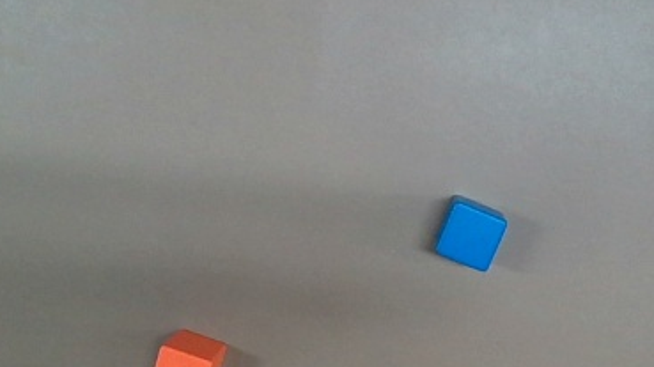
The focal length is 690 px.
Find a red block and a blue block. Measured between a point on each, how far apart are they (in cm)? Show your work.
Red block: at (190, 360), depth ~ 62.7 cm
Blue block: at (474, 227), depth ~ 59.7 cm
Difference across the image ~ 28.4 cm
Depth difference = 62.7 - 59.7 = 3.0 cm
Straight-line distance = sqrt(difference across the image**2 + depth difference**2) = sqrt(28.4**2 + 3.0**2) = 28.6 cm
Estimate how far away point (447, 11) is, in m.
0.611
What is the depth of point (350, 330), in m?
0.668
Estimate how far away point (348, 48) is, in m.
0.620
